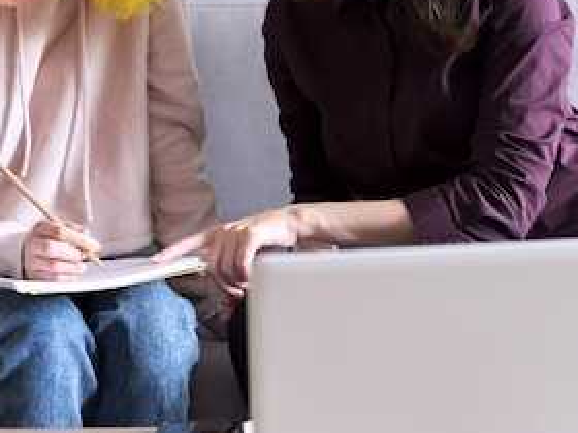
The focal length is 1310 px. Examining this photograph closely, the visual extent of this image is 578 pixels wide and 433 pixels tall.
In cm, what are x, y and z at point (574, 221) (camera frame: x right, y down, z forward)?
(31, 1, 146)

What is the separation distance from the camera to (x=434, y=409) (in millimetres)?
845

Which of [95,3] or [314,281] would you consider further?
[95,3]

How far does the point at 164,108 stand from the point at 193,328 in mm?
299

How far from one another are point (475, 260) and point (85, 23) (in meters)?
0.85

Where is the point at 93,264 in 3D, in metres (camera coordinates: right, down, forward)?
(-0.20, 0.05, 1.32)

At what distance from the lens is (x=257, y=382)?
2.71ft

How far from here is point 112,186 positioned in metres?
1.55

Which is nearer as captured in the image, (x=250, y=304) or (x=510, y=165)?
(x=250, y=304)

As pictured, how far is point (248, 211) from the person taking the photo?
1781 millimetres

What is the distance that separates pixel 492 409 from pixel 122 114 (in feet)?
2.67

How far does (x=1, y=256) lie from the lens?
1331mm

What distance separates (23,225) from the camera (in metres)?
1.47

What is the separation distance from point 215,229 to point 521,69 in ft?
1.17

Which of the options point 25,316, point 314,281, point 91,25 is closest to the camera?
point 314,281

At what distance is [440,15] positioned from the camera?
1.34 meters

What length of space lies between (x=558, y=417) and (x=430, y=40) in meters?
0.59

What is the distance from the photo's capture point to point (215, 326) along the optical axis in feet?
5.28

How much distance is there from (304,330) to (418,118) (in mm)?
619

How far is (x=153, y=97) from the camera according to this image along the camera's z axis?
1600 mm

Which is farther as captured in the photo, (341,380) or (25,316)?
(25,316)

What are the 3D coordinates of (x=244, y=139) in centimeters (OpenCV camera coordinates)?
(-6, -11, 178)

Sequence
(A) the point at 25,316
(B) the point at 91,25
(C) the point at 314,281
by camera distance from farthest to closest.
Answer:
(B) the point at 91,25 > (A) the point at 25,316 > (C) the point at 314,281
